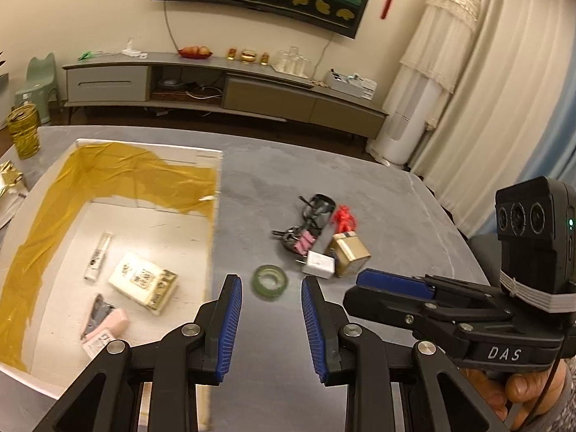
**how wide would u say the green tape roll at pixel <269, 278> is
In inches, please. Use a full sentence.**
The green tape roll at pixel <269, 278> has a width of 1.9 inches.

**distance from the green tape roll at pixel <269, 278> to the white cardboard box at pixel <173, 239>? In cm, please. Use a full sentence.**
Between the green tape roll at pixel <269, 278> and the white cardboard box at pixel <173, 239>, the distance is 14.9 centimetres.

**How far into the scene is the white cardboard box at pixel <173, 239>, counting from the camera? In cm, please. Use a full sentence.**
The distance from the camera to the white cardboard box at pixel <173, 239> is 34.5 centimetres.

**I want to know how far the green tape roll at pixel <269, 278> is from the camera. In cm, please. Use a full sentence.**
The z-distance from the camera to the green tape roll at pixel <269, 278> is 34.4 centimetres.

